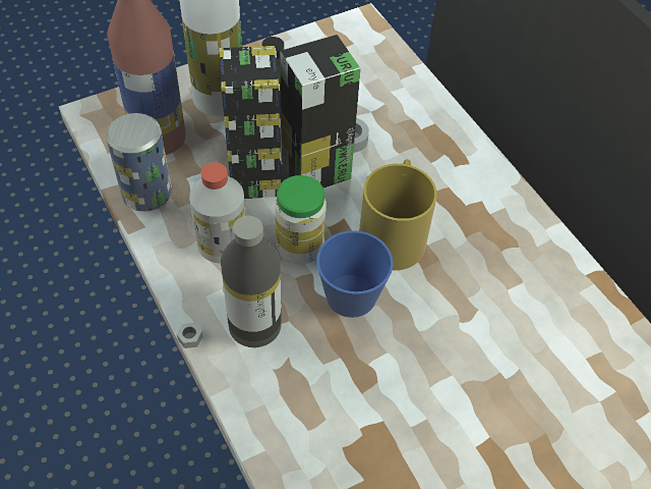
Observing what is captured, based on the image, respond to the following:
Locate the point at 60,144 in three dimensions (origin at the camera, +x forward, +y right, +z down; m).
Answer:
(2.153, -0.675, -0.255)

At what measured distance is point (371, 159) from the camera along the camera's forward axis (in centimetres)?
117.4

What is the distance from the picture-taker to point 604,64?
1.142 metres

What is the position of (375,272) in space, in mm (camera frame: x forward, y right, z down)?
(1028, 62, 34)

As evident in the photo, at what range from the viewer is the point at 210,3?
105.7 centimetres

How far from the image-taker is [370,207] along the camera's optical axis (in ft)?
3.252

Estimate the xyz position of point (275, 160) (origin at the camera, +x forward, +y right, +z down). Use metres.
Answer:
(1.068, -0.064, -0.107)

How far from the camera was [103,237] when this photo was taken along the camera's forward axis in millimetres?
1987

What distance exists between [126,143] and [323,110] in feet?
0.789

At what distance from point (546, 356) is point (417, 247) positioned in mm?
203

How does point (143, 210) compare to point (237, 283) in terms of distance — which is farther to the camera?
point (143, 210)

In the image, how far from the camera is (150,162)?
103.4 centimetres

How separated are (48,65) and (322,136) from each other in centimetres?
151.4

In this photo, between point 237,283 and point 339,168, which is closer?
point 237,283

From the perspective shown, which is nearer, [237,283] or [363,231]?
[237,283]

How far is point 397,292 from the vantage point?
3.434 feet

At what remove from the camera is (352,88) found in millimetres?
1008

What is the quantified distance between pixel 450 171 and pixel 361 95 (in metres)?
0.188

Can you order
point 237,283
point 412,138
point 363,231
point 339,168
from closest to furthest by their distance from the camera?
point 237,283
point 363,231
point 339,168
point 412,138

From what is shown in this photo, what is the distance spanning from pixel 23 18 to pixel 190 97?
56.40 inches

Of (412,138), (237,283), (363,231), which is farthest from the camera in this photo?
(412,138)

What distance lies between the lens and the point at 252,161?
3.496 feet

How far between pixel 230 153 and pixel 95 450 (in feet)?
2.925
